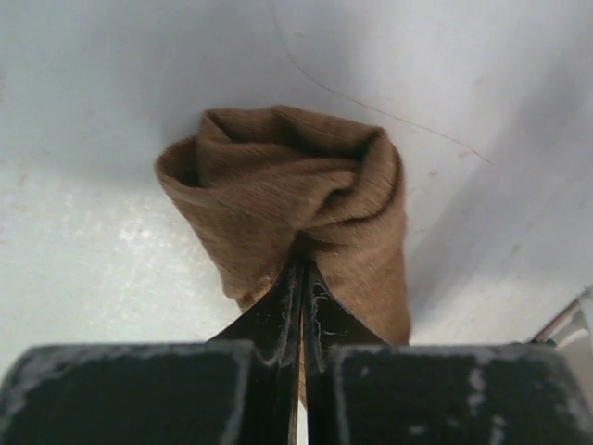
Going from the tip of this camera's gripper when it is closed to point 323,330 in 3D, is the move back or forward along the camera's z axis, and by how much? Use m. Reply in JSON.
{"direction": "back", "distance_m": 0.066}

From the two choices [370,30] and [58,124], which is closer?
[58,124]

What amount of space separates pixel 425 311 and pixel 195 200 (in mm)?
217

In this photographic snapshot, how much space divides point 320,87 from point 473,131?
0.095 meters

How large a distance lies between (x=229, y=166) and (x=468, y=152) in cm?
13.4

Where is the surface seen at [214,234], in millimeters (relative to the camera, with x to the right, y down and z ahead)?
(-27, 4, 131)

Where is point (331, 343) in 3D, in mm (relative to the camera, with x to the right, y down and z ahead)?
(7, 23, 76)

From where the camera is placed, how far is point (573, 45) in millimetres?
191

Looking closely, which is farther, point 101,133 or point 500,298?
point 500,298

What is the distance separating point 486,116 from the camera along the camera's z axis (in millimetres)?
191

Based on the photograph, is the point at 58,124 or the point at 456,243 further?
the point at 456,243

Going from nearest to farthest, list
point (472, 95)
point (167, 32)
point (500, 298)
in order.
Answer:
point (167, 32)
point (472, 95)
point (500, 298)

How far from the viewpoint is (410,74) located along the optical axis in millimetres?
155

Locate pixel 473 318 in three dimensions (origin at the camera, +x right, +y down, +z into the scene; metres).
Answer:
(0.152, 0.083, 0.337)

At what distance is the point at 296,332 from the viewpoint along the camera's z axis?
3.37 inches

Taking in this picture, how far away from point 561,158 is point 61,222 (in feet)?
0.907

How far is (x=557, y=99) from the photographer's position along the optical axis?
0.691ft

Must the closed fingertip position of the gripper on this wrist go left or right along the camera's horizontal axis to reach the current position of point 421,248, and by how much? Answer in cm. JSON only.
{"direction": "right", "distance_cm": 7.1}

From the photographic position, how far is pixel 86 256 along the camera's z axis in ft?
0.446

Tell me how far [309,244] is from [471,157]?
11.8cm

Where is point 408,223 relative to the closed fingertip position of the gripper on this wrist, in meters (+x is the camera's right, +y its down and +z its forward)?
(0.057, -0.018, 0.062)

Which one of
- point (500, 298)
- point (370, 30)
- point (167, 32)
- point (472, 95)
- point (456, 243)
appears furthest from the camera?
point (500, 298)

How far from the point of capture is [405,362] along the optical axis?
0.033m

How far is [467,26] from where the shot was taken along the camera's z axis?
0.154m

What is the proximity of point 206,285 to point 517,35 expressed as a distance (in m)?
0.172

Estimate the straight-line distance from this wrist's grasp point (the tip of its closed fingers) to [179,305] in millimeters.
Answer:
58

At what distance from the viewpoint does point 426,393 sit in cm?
3.1
